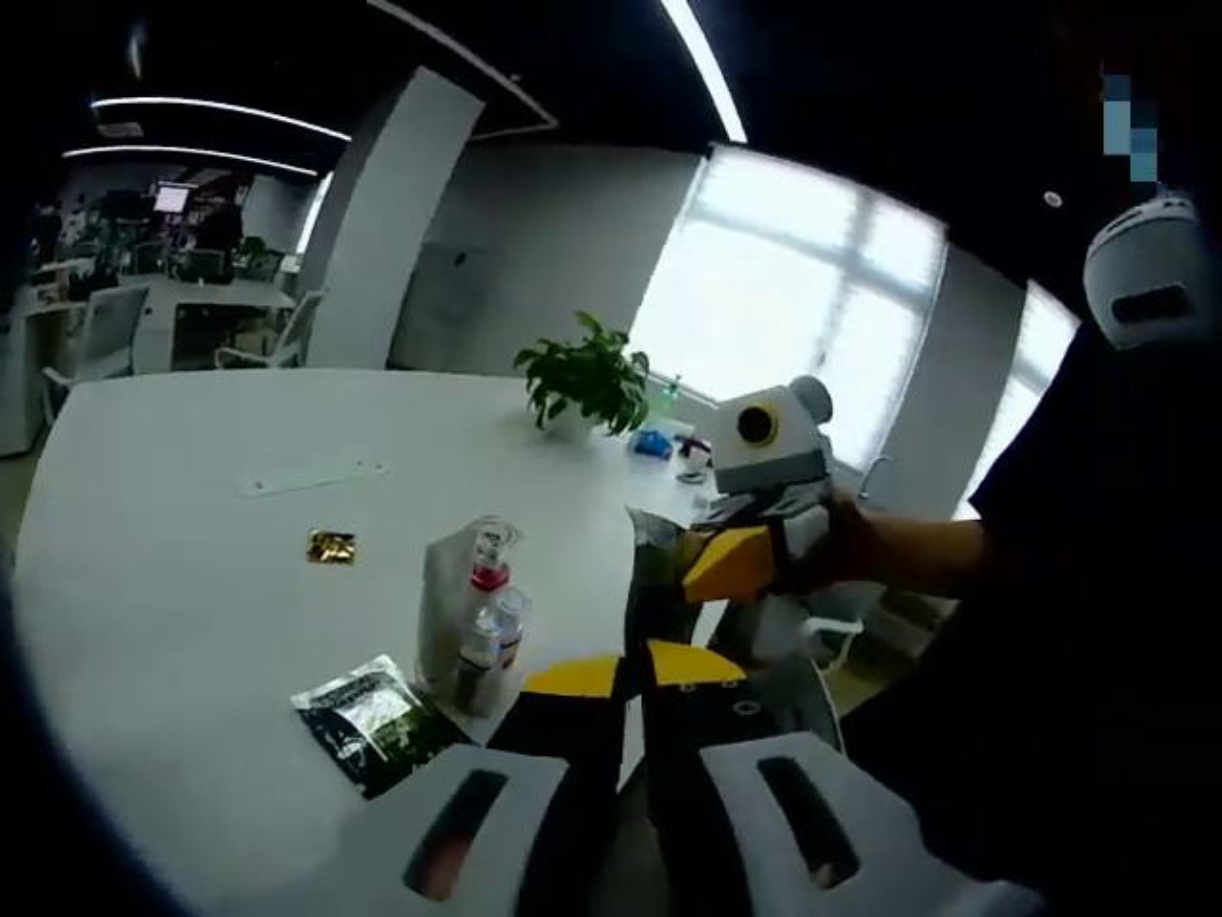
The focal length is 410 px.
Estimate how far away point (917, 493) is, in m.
1.91
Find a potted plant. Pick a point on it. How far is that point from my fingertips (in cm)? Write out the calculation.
Where the fingertips would meet: pixel (611, 614), depth ≈ 12.4 cm
Potted plant: pixel (583, 383), depth ≈ 103.5 cm
Forward = object depth − fingertip depth = 103.5 − 12.4 = 91.1 cm
Right of the fingertips ≈ -9.0 cm
Down from the fingertips ≈ -24.5 cm
Straight-line distance = √(forward² + right² + down²) = √(91.1² + (-9.0)² + (-24.5)²) = 94.8 cm
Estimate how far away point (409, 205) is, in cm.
225.5
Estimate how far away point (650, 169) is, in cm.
240.8
